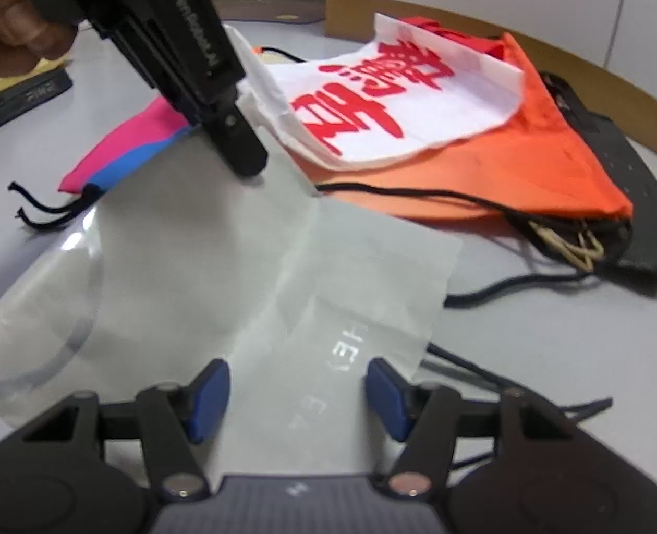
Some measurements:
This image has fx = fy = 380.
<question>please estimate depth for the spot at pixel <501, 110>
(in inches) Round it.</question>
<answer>Estimated at 13 in.</answer>
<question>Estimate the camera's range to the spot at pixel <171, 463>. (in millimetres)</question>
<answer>Close to 60 mm.</answer>
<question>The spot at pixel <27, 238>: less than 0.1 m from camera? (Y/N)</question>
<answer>N</answer>
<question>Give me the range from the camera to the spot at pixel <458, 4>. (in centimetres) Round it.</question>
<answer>Roughly 50 cm from the viewpoint.</answer>
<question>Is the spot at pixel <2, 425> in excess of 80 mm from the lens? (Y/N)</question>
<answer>Y</answer>
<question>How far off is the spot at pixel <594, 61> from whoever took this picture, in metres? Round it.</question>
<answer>Its depth is about 0.46 m.</answer>
